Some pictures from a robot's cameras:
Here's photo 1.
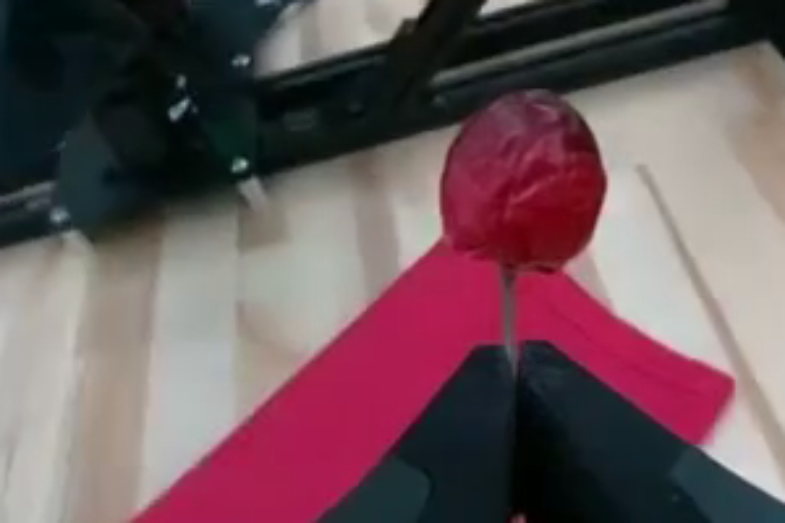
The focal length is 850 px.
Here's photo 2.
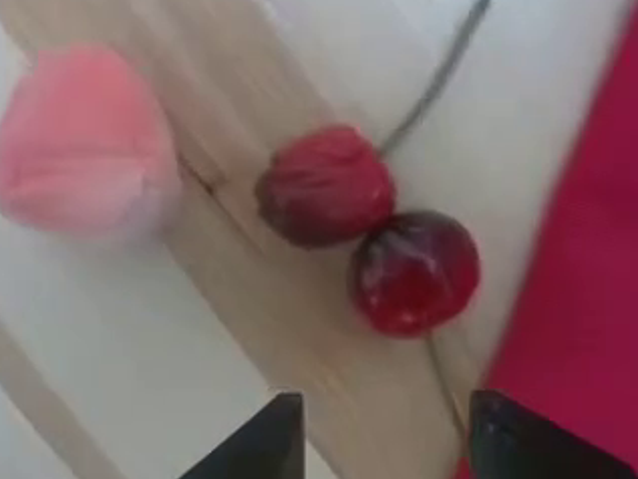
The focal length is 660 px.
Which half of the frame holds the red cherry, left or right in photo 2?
right

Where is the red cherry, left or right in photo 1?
right

